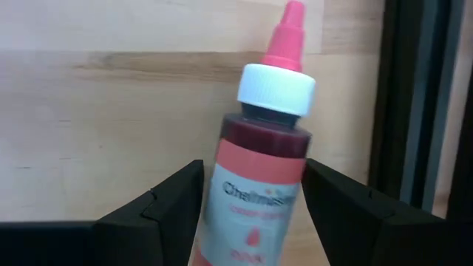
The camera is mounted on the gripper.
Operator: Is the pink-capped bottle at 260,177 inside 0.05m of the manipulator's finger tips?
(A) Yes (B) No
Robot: (A) Yes
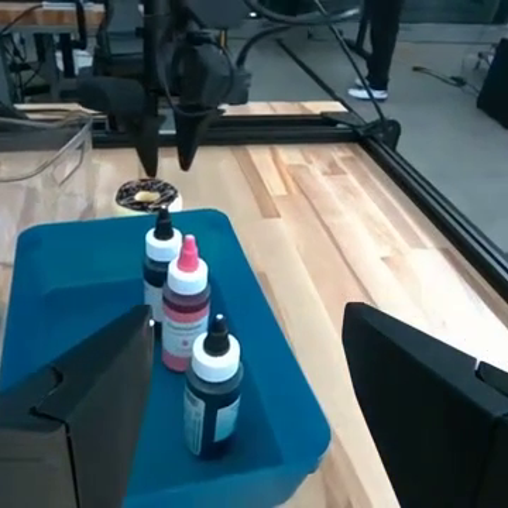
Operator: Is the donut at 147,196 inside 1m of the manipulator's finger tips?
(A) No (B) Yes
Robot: (B) Yes
